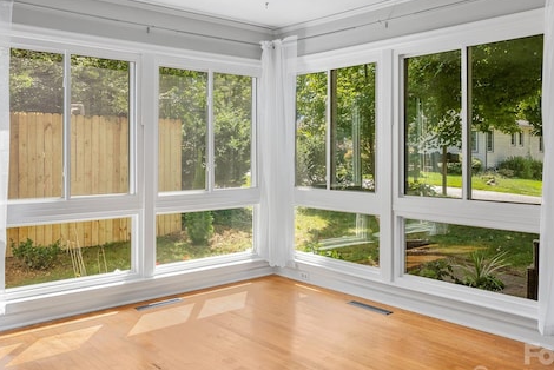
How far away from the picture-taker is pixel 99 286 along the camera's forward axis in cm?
429

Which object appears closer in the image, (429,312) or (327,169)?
(429,312)

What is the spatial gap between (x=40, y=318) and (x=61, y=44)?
2112 millimetres

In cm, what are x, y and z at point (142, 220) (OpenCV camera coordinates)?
(-117, 31, 452)

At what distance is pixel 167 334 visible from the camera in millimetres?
3756

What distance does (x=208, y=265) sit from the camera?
16.6 feet

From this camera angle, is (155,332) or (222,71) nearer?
(155,332)

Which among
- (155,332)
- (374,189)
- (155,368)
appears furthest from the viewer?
(374,189)

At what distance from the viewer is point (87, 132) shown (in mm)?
4222

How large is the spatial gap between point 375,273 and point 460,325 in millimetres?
870

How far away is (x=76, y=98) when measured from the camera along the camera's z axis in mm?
4149

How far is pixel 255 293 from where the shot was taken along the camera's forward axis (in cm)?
478

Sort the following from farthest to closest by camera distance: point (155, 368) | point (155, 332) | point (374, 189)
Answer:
point (374, 189)
point (155, 332)
point (155, 368)

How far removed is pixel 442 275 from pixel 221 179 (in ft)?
7.26

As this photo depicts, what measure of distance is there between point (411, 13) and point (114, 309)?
342 centimetres

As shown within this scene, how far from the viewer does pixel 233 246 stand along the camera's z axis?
5.33 meters

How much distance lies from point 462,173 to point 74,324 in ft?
10.3

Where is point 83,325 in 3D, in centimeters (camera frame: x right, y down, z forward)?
(-144, 104, 391)

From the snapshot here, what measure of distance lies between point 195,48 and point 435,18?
83.4 inches

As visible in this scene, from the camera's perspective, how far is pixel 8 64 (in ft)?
11.8

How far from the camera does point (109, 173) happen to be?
435cm

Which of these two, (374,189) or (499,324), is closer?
(499,324)

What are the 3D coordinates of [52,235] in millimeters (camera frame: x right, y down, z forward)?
(-1779, 395, 4132)
